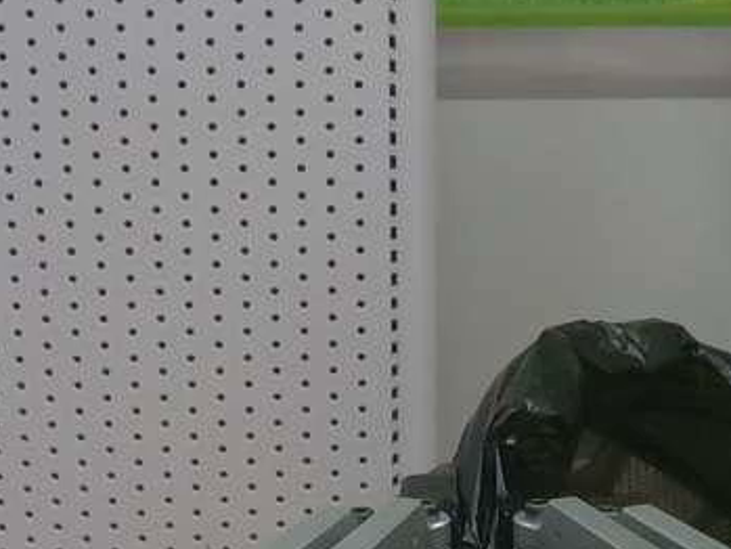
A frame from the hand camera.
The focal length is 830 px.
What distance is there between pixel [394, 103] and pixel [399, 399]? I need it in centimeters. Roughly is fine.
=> 18 cm.
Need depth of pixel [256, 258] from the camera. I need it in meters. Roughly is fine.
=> 0.49 m.
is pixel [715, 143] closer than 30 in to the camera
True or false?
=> False.
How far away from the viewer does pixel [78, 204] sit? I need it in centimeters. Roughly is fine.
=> 50 cm.
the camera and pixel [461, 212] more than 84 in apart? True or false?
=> False.
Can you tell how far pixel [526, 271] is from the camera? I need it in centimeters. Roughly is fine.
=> 100 cm.
